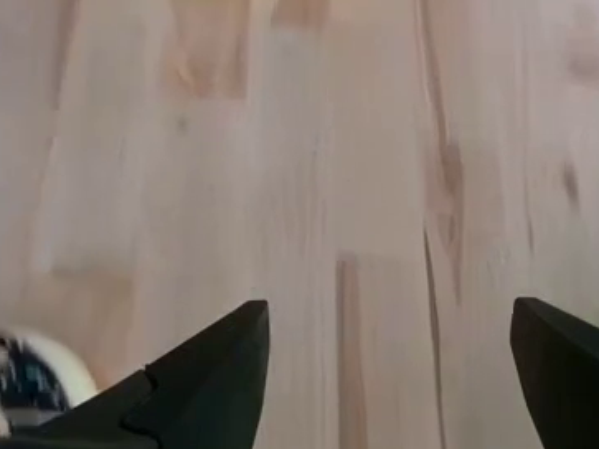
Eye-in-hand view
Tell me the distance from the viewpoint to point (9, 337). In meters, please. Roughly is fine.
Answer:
0.20 m
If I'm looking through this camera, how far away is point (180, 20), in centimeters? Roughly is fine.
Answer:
29 cm
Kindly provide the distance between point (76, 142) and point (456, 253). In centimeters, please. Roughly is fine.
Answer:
19 cm
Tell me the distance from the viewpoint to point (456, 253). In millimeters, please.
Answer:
254 mm
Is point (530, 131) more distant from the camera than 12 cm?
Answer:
yes
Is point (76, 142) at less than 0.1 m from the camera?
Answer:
no
